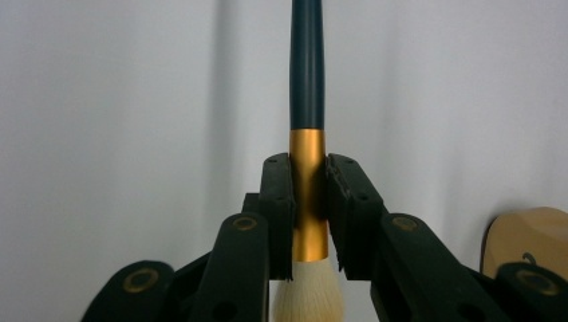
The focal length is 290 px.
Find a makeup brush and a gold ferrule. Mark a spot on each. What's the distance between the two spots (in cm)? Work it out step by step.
Makeup brush: at (308, 301), depth ≈ 8.0 cm
Gold ferrule: at (306, 138), depth ≈ 8.2 cm
Gap in the image plane ≈ 4.5 cm
Depth gap = 8.2 - 8.0 = 0.2 cm
Total distance = √(gap in the image plane² + depth gap²) = √(4.5² + 0.2²) = 4.5 cm
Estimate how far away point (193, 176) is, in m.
0.159
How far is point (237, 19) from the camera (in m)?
0.166
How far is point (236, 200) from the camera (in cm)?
16.4
